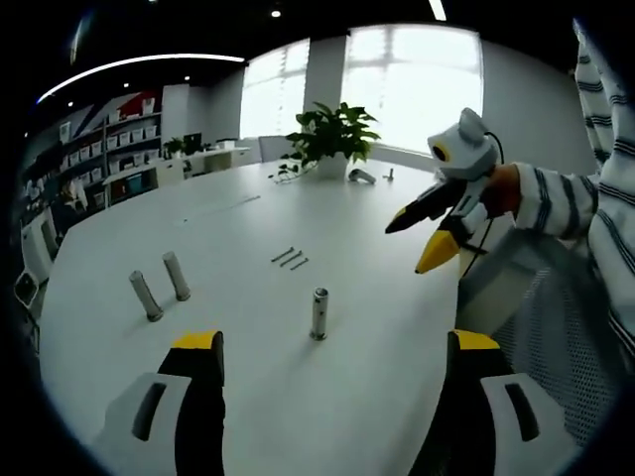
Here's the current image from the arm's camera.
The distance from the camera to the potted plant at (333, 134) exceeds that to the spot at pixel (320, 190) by 11 cm.
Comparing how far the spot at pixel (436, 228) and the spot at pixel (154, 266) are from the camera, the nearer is the spot at pixel (154, 266).
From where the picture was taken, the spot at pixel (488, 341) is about 8 cm away.
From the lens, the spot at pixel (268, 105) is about 303 cm away.
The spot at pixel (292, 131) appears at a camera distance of 300 cm.
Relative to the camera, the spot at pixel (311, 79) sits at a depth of 236 cm.
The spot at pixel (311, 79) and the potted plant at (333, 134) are 245 cm apart.
